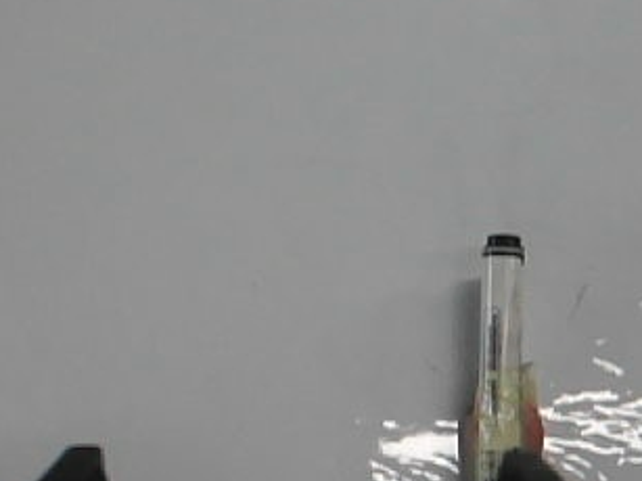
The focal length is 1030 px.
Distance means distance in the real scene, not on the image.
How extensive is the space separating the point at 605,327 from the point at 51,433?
0.719ft

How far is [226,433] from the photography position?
15.57 inches

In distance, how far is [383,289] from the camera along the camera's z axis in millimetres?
409

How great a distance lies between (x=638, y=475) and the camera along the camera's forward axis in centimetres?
39.6

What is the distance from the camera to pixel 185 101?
0.426 m

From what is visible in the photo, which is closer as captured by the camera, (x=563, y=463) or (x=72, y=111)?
(x=563, y=463)

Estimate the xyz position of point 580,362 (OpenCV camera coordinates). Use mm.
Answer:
(101, 48, 405)

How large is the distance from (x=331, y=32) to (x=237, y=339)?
0.443 feet

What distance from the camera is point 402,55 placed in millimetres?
431

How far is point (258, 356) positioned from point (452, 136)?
0.120 m

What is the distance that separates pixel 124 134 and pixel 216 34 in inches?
2.27

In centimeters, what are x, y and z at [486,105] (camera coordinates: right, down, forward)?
(6.8, -5.6, 42.7)

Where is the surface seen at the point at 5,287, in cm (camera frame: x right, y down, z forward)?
(-12.5, 1.9, 40.8)

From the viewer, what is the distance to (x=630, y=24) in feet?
1.428

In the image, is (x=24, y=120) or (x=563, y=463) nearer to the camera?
(x=563, y=463)

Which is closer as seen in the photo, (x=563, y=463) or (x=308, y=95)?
(x=563, y=463)

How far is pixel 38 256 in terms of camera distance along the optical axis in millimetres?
411

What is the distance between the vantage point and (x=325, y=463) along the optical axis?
0.393 m

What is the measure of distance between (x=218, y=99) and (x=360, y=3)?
73mm

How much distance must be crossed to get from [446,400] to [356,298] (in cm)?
5.3

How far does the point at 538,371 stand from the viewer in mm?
404
